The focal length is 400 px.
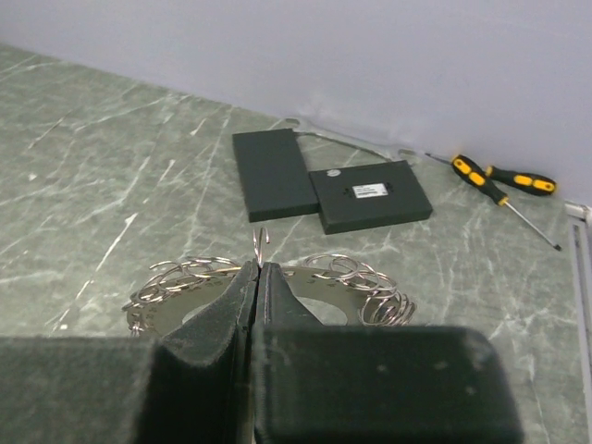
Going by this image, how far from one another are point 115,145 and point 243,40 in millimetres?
265

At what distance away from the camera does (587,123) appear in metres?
0.56

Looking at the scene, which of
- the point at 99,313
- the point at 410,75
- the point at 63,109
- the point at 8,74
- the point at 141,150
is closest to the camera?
the point at 99,313

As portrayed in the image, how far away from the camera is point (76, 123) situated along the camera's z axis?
0.66m

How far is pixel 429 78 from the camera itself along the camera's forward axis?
22.89 inches

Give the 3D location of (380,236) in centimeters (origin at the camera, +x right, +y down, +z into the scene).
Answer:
(11.8, 2.0, 57.3)

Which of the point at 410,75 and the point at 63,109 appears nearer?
the point at 410,75

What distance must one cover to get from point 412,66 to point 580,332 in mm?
413

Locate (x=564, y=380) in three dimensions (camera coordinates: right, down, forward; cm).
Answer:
(31.1, 18.4, 47.6)

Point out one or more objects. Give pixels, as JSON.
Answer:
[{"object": "keyring", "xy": [351, 277]}]

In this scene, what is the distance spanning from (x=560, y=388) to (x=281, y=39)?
58.5 centimetres

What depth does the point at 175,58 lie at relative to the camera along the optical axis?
2.257 feet

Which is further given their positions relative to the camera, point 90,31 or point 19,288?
point 90,31

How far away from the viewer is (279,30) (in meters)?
0.59

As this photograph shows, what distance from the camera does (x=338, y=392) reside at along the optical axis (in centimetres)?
3.1

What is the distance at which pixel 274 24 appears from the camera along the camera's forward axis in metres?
0.59

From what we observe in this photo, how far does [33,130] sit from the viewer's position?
2.092 feet

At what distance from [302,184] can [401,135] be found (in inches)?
8.15
